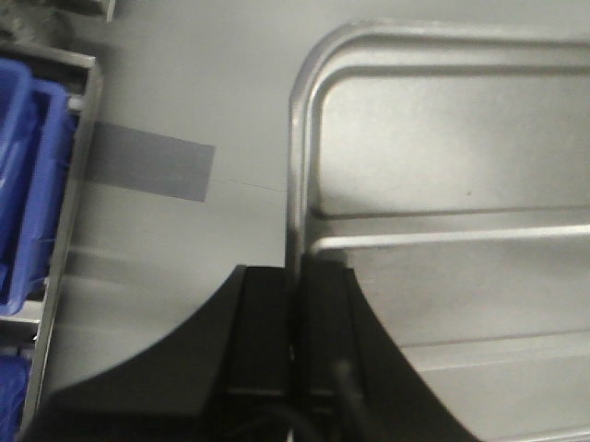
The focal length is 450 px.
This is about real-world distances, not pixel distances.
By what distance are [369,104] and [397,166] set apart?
22 mm

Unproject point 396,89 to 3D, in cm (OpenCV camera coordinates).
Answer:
(3.3, -3.3, 13.4)

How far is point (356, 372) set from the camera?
0.07 metres

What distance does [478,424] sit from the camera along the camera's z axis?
7.09 inches

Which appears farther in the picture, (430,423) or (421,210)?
(421,210)

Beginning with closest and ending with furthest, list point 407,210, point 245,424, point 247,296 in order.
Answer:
point 245,424 → point 247,296 → point 407,210

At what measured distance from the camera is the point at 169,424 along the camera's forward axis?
0.05m

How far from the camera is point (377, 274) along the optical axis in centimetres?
14.5

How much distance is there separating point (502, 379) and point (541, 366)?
0.02 m

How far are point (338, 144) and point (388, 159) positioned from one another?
17mm

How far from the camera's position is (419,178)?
143mm

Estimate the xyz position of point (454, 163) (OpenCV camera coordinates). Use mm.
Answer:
(53, -12, 145)

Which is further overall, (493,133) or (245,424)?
(493,133)

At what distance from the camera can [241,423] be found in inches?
2.97

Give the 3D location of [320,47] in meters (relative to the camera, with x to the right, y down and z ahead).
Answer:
(0.009, -0.041, 0.122)

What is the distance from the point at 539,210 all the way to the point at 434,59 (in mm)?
66

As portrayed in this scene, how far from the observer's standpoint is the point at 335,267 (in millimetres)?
111

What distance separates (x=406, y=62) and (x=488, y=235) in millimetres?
66

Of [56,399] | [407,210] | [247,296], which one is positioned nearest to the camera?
[56,399]

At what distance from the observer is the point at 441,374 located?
0.545 ft

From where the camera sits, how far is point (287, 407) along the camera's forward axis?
0.08m

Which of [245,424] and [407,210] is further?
[407,210]

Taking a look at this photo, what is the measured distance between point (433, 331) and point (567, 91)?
90mm
